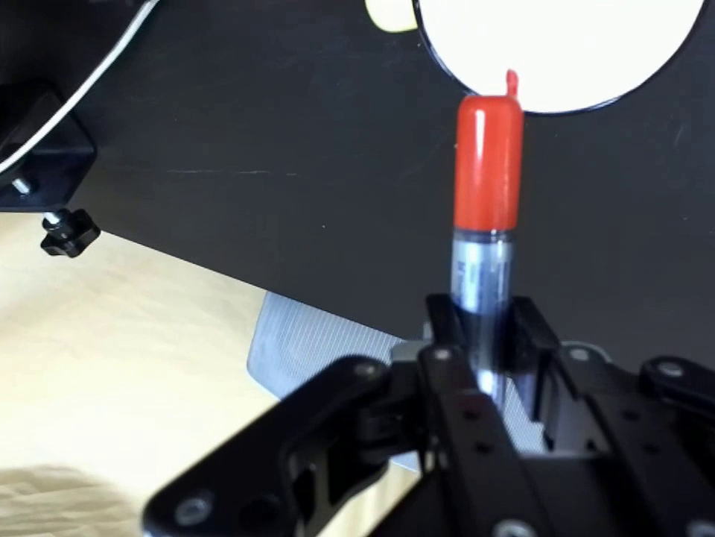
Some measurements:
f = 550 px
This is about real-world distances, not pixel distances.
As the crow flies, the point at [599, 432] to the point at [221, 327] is 70 cm.
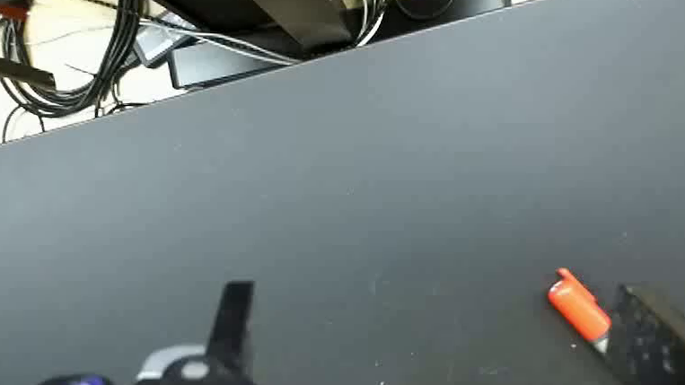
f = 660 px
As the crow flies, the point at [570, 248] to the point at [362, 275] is 13 cm.
